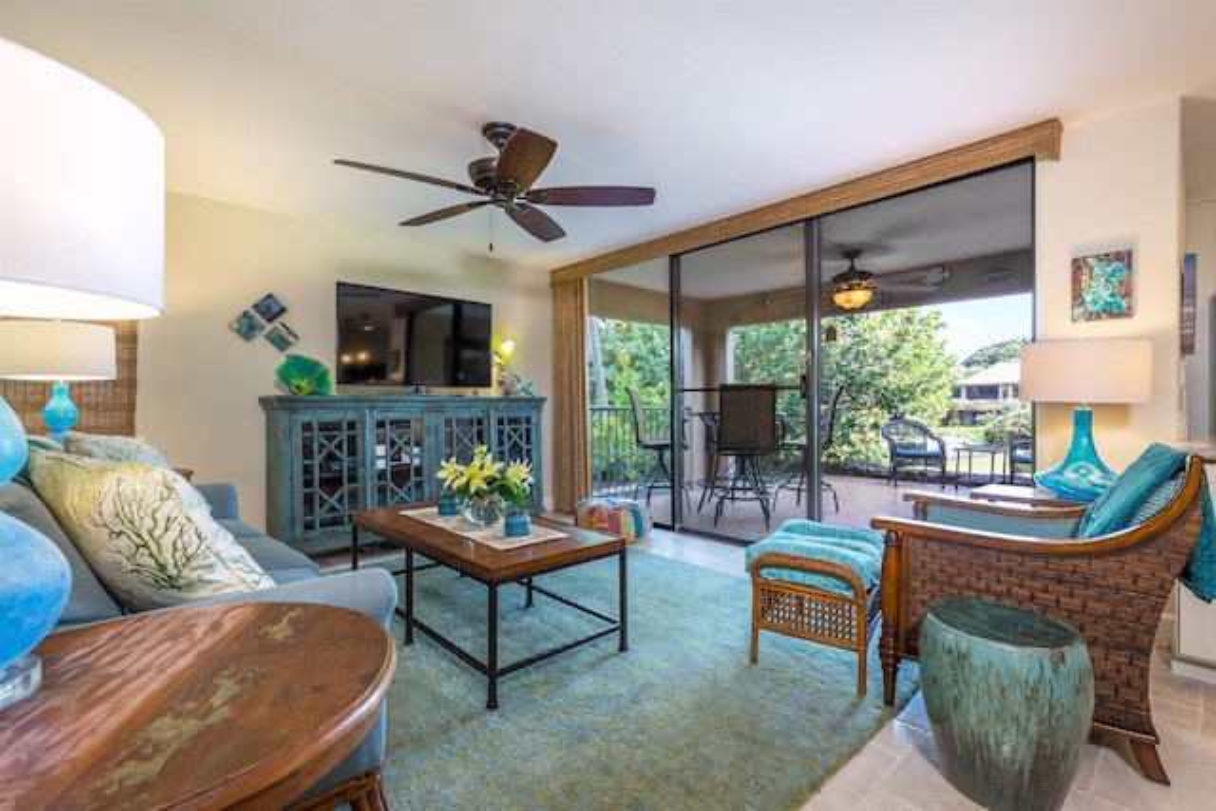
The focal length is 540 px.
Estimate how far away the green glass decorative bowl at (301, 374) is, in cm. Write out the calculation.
Endpoints: (275, 375), (332, 375)
Physical size ~ 37.7 cm
Apparent size = 332 - 275 = 57 px
Distance = focal length * physical size / apparent size = 540 * 37.7 / 57 = 357.2 cm
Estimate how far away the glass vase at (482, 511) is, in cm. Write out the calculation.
Endpoints: (461, 509), (504, 509)
Physical size ~ 18.6 cm
Apparent size = 504 - 461 = 43 px
Distance = focal length * physical size / apparent size = 540 * 18.6 / 43 = 233.6 cm
